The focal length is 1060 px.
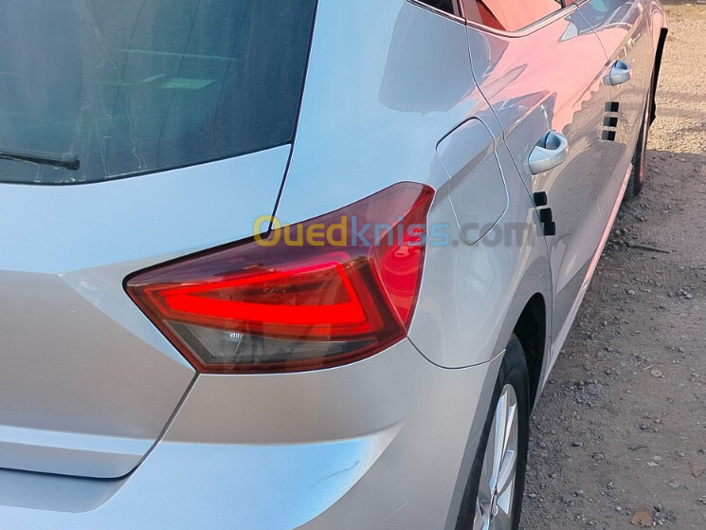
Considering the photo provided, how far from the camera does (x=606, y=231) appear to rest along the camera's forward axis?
3543 millimetres

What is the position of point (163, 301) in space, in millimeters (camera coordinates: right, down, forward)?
(-275, 53, 1558)

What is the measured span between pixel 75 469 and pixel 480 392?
0.74 meters

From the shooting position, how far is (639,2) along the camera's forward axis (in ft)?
13.6

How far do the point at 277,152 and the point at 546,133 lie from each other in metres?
1.06

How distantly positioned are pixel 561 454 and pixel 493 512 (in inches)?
37.1

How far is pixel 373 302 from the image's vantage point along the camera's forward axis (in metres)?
1.66

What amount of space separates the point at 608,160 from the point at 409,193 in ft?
6.17

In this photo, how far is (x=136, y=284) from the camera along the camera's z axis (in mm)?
1549

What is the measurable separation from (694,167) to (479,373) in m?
4.12

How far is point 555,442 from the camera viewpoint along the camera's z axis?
327 centimetres

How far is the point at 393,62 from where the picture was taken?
1869mm

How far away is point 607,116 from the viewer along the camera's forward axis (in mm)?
3338

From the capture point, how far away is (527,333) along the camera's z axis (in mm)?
2484

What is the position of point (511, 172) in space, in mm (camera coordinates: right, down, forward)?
(335, -197, 2222)

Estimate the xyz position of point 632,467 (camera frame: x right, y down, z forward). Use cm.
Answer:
(83, 60, 314)

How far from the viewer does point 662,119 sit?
652 centimetres

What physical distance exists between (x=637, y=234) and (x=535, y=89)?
96.9 inches

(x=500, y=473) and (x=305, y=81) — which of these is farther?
(x=500, y=473)
